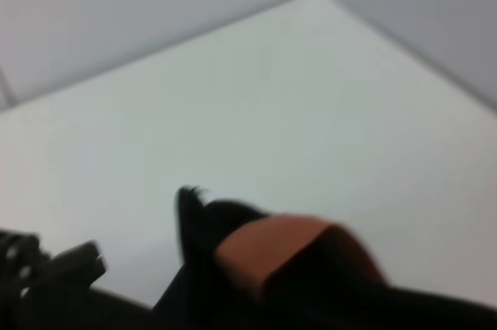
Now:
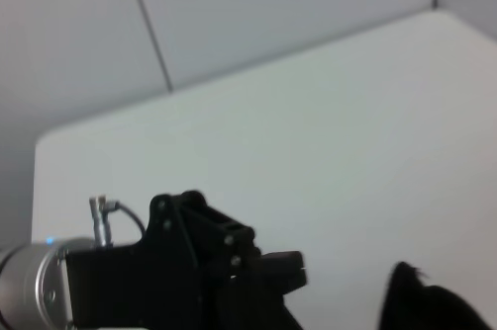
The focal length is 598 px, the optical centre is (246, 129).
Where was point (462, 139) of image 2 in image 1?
[344, 153]
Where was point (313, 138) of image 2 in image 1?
[180, 160]
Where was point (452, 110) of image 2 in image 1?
[333, 116]
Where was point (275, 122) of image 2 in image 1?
[137, 140]
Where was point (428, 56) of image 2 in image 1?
[306, 52]
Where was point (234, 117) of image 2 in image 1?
[88, 135]
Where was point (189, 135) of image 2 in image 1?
[33, 163]
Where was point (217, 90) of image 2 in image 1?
[70, 101]
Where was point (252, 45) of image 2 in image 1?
[111, 45]
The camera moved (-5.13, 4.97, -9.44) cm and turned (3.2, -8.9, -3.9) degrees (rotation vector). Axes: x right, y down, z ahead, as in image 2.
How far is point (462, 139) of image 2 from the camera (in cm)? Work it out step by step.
Same point in image 1: (344, 153)
Lens distortion: small
Corrected for the turn = (344, 153) rotated by (-3.2, 8.9, 3.9) degrees = (440, 198)
Disparity in y = 198 - 139 = 59 px
Pixels from centre = 198 - 129 = 69 px
Depth = (focal length · move down - pixels from centre · move ahead) / disparity = (598 · 4.97 - 69 · (-9.44)) / 59 = (2972.06 - (-651.36)) / 59 = 3623.42 / 59 = 61.4 cm
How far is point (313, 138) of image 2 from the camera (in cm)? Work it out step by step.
Same point in image 1: (180, 160)
Lens distortion: small
Corrected for the turn = (180, 160) rotated by (-3.2, 8.9, 3.9) degrees = (270, 192)
Disparity in y = 192 - 138 = 54 px
Pixels from centre = 192 - 129 = 63 px
Depth = (focal length · move down - pixels from centre · move ahead) / disparity = (598 · 4.97 - 63 · (-9.44)) / 54 = (2972.06 - (-594.72)) / 54 = 3566.78 / 54 = 66.1 cm
